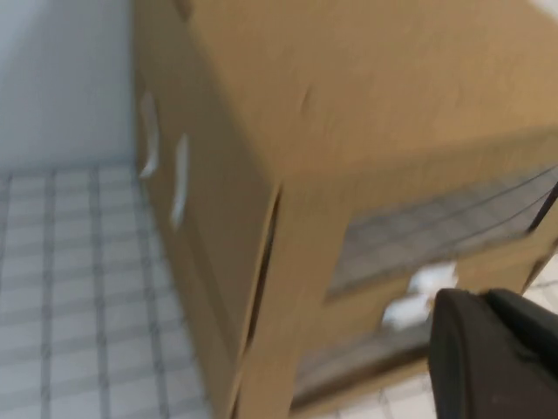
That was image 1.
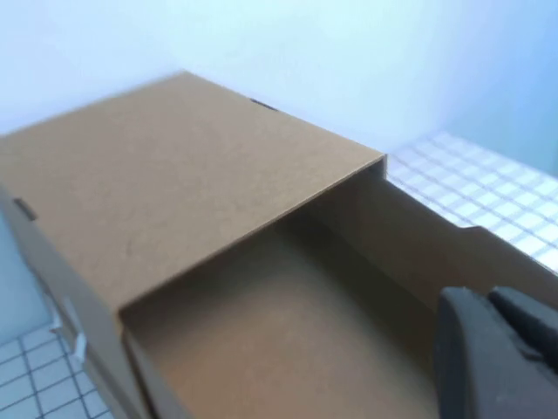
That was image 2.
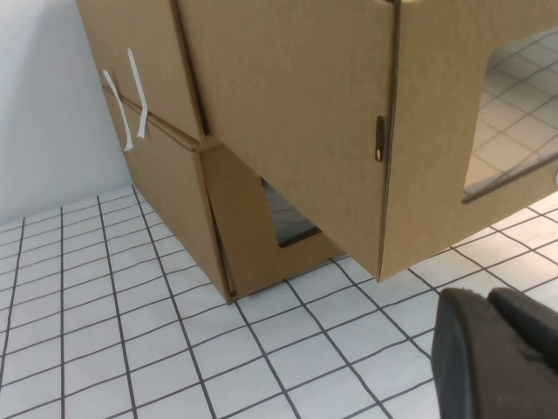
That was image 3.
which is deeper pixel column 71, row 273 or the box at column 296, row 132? pixel column 71, row 273
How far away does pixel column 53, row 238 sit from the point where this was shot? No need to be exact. 627mm
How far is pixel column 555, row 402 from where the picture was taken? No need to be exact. 71mm
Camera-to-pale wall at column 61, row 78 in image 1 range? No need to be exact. 554mm
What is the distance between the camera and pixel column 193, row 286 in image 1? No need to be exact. 437mm
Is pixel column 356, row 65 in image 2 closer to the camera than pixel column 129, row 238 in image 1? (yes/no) no
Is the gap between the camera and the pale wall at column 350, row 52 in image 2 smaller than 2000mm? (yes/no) yes
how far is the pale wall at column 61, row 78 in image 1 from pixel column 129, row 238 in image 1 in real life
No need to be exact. 182mm
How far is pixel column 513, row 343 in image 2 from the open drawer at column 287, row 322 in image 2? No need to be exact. 462mm
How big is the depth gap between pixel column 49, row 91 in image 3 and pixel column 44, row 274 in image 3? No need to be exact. 91mm
